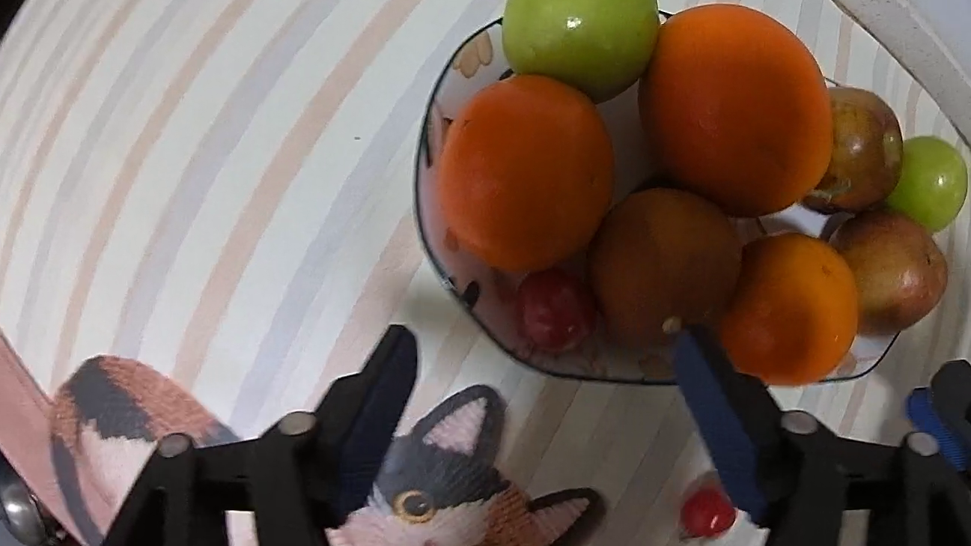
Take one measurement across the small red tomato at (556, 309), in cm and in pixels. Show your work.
Actual size ~ 2.6 cm
Edge pixels: (517, 323), (592, 298)
Size in pixels = sqrt((592 - 517)**2 + (323 - 298)**2) = 79 px
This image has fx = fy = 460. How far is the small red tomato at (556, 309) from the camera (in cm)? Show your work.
Depth = focal length * actual size / size in pixels = 460 * 2.6 / 79 = 15.1 cm
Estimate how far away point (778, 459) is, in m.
0.067
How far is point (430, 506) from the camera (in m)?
0.159
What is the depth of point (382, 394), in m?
0.089
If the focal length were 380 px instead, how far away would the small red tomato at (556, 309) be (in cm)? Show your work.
Depth = focal length * actual size / size in pixels = 380 * 2.6 / 79 = 12.5 cm
